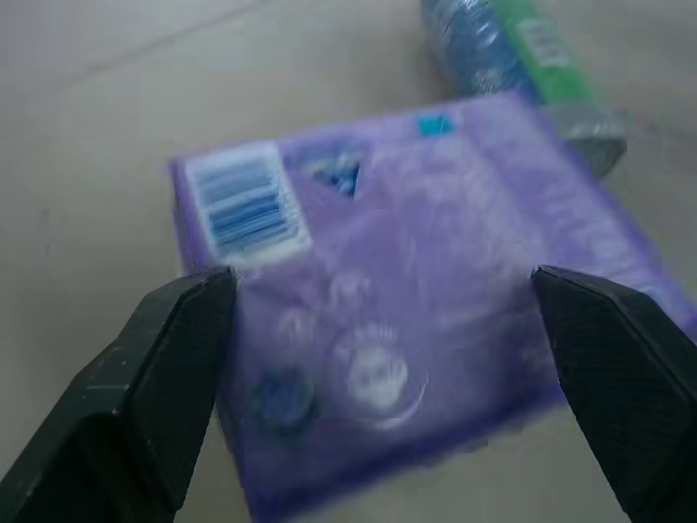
Next: the spot at [247, 470] or the spot at [368, 262], which is closer to the camera?
spot at [247, 470]
Estimate the distance from the camera to the spot at [341, 441]. I need it in m. Just the number.
0.081
Say how far the spot at [368, 262] is from the spot at [615, 239]. I need it in m. Just the number.
0.067
How much distance separates the camera from the spot at [500, 204]? I need it in m. Just the number.
0.114
Give me the range from the camera to the spot at [615, 239]. I need it in m. Just the number.
0.112
I want to know how far the spot at [522, 326] is from the spot at [341, 441]. I need it in m. Just the number.
0.047
